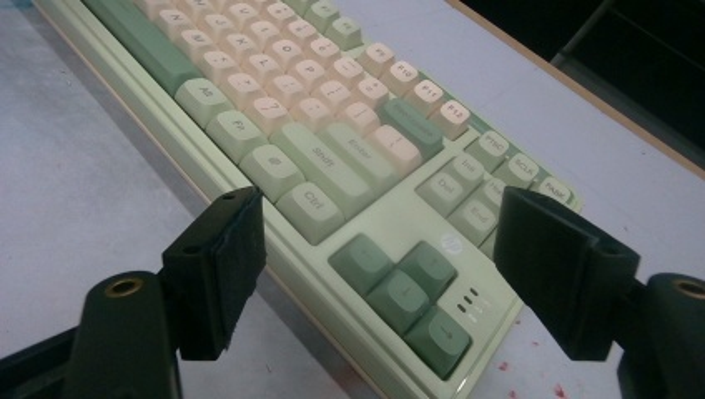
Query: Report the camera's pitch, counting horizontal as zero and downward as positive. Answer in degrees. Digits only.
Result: 48
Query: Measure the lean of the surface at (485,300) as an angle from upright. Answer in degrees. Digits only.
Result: 87
